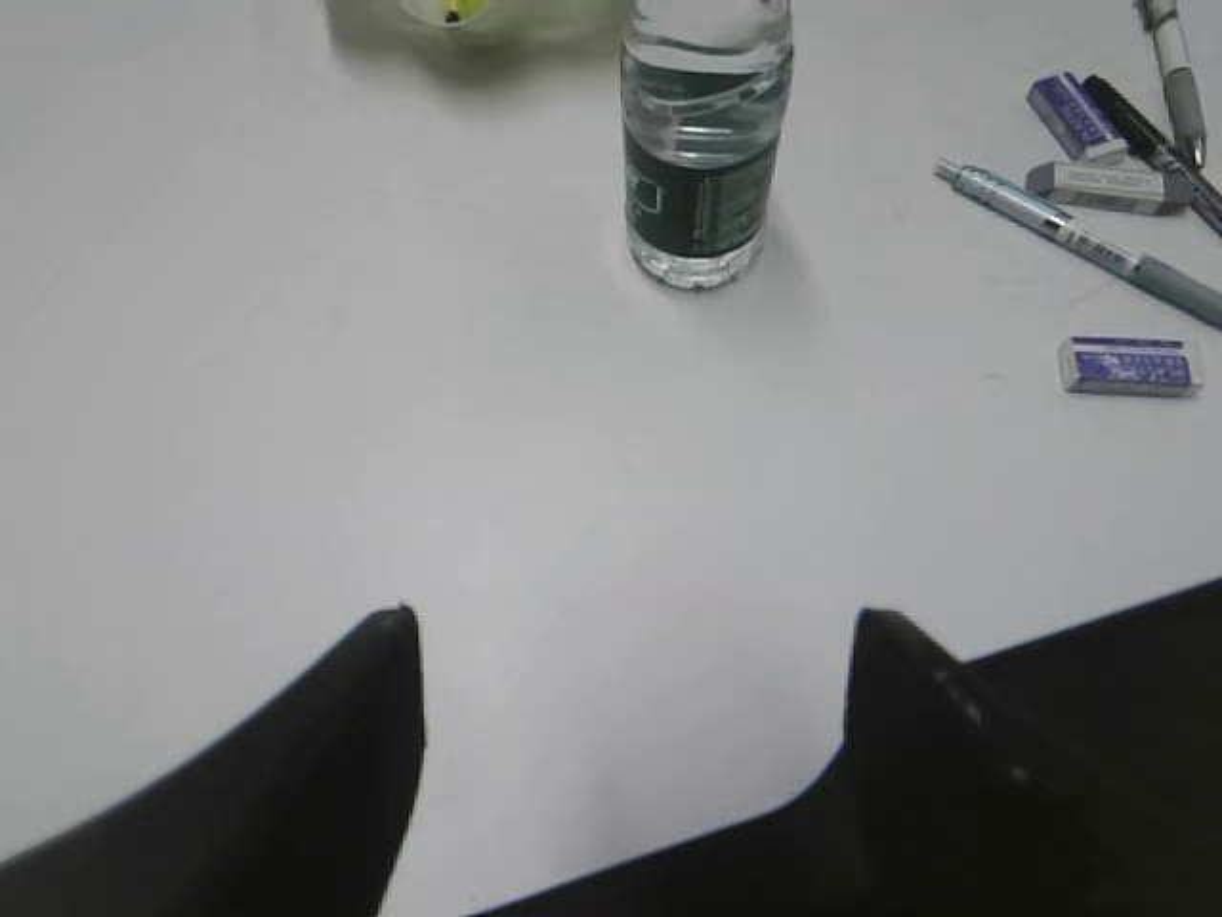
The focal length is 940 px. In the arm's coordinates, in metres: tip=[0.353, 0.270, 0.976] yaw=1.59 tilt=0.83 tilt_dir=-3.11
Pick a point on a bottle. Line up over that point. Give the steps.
Bottle: pixel (705, 163)
Spot straight below the gripper: (629, 806)
Gap right in the picture ~ 0.028 m
Gap up in the picture ~ 0.202 m
Picture right, in the arm's axes = (cos(yaw), sin(yaw)) = (cos(1.59), sin(1.59)) = (-0.019, 1.000)
Picture up, in the arm's axes = (-sin(yaw), cos(yaw)) = (-1.000, -0.019)
Move = gap right * picture right + gap up * picture up = 0.028 * (-0.019, 1.000) + 0.202 * (-1.000, -0.019) = (-0.203, 0.024) m
Target = tip + move = (0.353, 0.270) + (-0.203, 0.024) = (0.150, 0.294) m
Length of the move = sqrt((-0.203)**2 + 0.024**2) = 0.204 m
Lined up before moving (within 0.02 m)? 0.204 >= 0.02, so no
